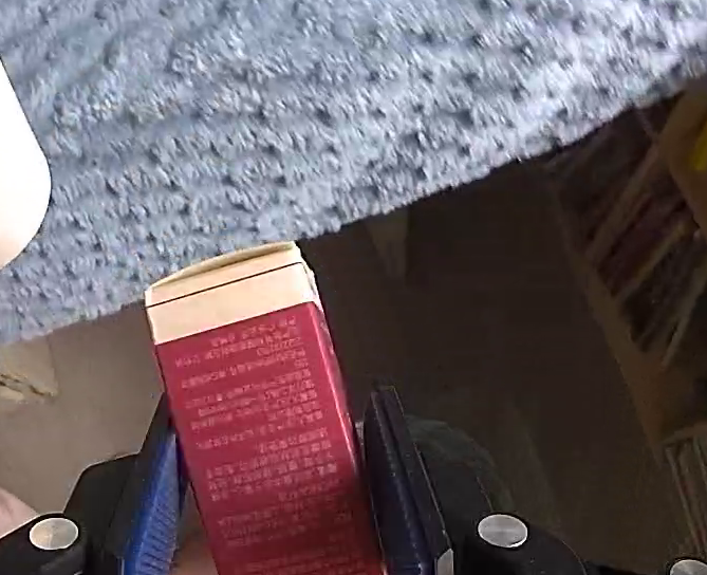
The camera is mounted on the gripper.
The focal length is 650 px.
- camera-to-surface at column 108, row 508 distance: 84 mm
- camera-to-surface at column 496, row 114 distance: 309 mm
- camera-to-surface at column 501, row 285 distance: 970 mm
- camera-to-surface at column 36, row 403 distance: 921 mm
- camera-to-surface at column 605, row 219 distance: 824 mm
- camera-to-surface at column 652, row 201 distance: 720 mm
